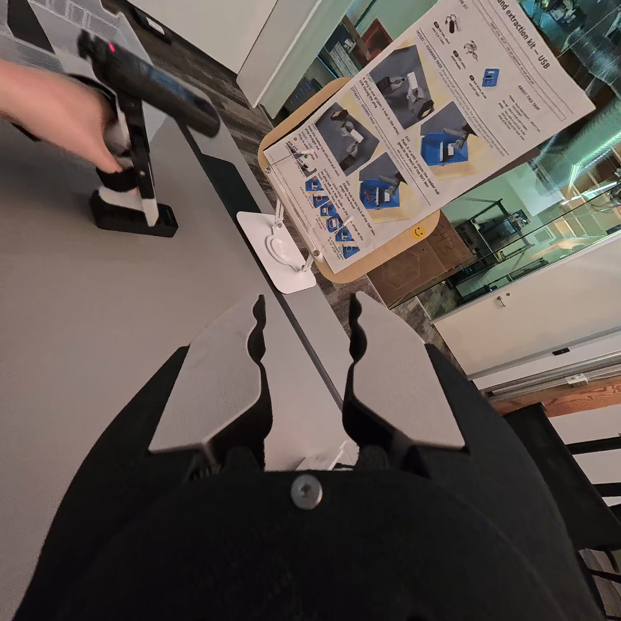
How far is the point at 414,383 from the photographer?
0.08 meters

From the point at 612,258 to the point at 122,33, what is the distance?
4276 mm

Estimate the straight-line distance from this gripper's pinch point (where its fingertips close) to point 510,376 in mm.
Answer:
4400

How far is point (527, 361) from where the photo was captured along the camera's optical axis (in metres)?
3.34

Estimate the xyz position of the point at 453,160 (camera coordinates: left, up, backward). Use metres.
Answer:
(-0.234, 0.245, -0.425)

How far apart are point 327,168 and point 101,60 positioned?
13.34 inches

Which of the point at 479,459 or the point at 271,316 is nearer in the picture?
the point at 479,459

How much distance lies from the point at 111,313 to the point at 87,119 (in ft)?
0.69

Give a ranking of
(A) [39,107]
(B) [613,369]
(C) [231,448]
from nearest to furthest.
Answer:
1. (C) [231,448]
2. (A) [39,107]
3. (B) [613,369]

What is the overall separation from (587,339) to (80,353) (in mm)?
4414

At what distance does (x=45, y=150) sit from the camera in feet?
1.20

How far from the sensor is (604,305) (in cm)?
291.6

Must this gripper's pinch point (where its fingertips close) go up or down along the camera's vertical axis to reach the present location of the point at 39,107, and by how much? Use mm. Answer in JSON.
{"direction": "up", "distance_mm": 178}

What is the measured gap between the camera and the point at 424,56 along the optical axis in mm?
427

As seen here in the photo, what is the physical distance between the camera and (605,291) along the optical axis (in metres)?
2.89

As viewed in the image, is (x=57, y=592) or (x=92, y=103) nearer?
(x=57, y=592)

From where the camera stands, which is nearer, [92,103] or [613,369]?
[92,103]

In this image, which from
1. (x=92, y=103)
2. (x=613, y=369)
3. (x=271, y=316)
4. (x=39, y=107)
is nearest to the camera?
(x=39, y=107)

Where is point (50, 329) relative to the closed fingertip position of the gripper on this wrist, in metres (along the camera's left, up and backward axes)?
(0.280, -0.028, -0.136)

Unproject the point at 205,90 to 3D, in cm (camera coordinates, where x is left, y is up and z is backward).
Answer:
(95.2, 200.6, -237.1)

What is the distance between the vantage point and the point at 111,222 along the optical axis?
366 mm

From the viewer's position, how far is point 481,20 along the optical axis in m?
0.40

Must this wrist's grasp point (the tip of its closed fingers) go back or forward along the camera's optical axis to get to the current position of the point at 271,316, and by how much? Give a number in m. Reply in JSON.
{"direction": "forward", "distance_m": 0.384}

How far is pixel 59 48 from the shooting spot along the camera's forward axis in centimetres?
45.8

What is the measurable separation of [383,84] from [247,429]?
0.59 m

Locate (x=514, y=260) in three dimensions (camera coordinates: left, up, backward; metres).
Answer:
(-3.821, 0.941, -4.874)

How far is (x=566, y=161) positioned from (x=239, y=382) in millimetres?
6978
